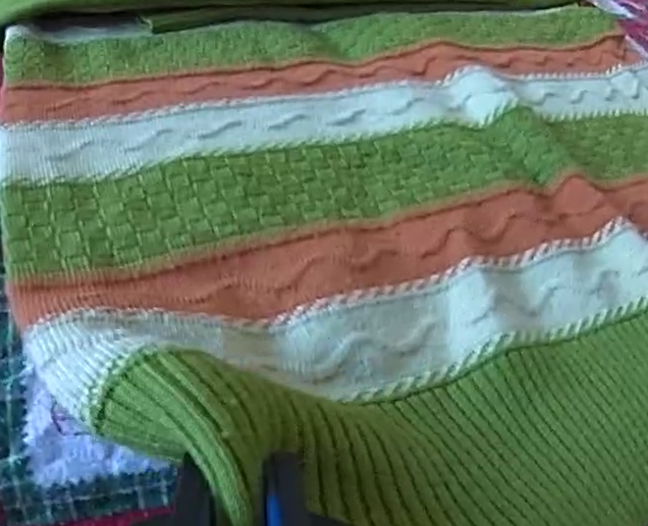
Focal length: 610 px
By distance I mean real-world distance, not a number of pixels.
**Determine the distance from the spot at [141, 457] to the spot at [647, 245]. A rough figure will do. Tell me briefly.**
My estimate is 0.20 m.

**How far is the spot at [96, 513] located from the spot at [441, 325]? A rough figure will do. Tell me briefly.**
0.12 m

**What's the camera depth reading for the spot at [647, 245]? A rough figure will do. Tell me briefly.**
Estimated at 0.22 m.

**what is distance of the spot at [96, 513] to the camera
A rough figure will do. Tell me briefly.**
Roughly 0.14 m from the viewpoint.

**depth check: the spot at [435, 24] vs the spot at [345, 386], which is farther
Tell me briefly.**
That's the spot at [435, 24].

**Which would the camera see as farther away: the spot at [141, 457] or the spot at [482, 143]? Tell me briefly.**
It's the spot at [482, 143].

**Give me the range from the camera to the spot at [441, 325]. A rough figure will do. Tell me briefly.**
It's 0.19 m away.

